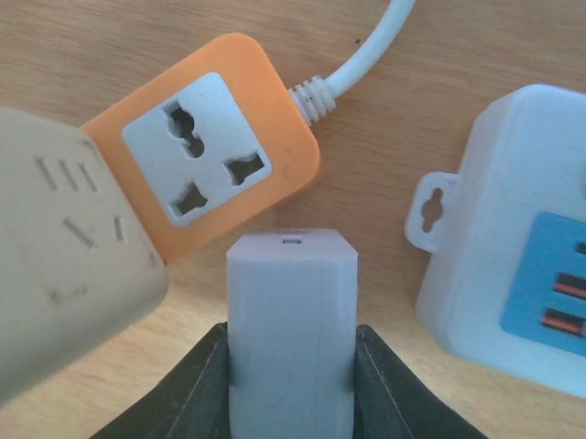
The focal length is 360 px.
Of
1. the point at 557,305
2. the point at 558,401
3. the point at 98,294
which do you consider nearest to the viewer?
the point at 98,294

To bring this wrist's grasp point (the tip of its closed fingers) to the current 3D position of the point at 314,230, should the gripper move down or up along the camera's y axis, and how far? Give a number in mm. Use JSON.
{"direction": "up", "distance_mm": 29}

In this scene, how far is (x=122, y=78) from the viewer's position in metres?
0.135

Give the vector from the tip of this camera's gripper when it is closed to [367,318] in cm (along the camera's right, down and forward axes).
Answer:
(2.7, 0.3, 3.4)

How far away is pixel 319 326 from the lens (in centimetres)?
7.8

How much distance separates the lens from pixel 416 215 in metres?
0.121

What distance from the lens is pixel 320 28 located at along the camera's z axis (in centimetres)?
12.7

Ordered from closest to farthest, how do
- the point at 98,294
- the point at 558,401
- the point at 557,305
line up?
the point at 98,294 → the point at 557,305 → the point at 558,401

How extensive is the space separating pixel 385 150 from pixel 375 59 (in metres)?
0.030

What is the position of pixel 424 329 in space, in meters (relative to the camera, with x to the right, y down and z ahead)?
(0.048, 0.040, 0.128)

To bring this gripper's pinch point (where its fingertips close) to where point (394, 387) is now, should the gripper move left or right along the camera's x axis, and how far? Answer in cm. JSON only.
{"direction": "right", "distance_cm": 1.7}

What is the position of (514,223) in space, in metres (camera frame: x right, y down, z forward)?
(0.060, 0.002, 0.095)

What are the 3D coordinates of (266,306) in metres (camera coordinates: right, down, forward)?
(-0.005, 0.020, 0.079)

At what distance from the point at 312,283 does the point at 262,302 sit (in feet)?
0.039

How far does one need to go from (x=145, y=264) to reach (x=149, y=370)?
7.1 cm

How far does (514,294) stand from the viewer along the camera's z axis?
95mm

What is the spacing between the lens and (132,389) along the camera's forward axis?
0.456ft

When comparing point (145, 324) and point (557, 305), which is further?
point (145, 324)

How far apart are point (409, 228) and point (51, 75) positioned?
14.6cm

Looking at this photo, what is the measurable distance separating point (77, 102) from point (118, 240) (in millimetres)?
84

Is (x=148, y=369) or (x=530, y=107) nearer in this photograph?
(x=530, y=107)

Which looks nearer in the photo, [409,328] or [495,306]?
[495,306]

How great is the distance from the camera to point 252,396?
3.15 inches

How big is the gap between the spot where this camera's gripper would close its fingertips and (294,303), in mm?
23

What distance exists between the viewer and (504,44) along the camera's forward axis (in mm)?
122

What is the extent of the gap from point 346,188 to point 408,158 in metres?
0.024

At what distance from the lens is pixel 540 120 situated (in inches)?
3.69
